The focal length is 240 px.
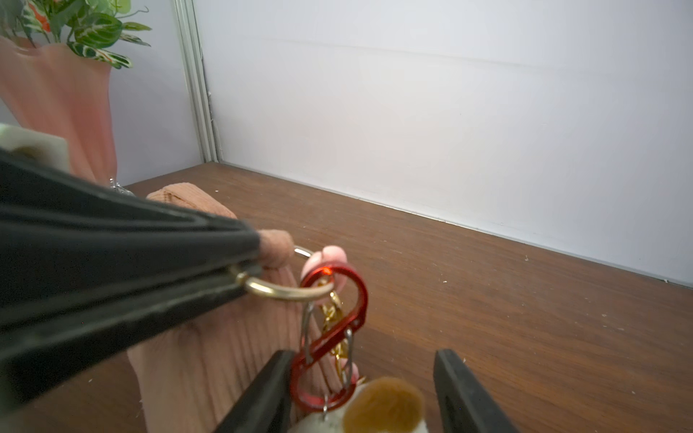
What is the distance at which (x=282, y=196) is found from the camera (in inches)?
23.54

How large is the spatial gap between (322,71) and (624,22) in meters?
0.499

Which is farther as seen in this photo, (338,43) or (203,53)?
(203,53)

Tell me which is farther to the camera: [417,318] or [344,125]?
[344,125]

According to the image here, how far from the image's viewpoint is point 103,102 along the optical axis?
403mm

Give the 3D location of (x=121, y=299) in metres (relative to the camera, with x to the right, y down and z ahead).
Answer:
(-0.054, 0.017, 0.055)

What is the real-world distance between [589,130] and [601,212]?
0.480 ft

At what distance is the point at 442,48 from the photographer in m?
0.429

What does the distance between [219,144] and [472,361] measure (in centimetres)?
80.9

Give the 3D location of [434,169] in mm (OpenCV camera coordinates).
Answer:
(163, -97, 519)

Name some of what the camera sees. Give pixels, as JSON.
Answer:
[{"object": "decoration", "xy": [382, 407]}, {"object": "bag", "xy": [209, 355]}]

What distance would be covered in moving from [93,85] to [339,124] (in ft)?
1.380

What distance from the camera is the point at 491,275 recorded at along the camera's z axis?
378 millimetres

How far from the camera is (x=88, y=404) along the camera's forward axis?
213mm

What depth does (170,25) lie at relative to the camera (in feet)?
1.910

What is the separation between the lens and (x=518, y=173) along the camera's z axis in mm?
465

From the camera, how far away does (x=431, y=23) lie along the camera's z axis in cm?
42.3

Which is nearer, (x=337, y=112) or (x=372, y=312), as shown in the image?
(x=372, y=312)
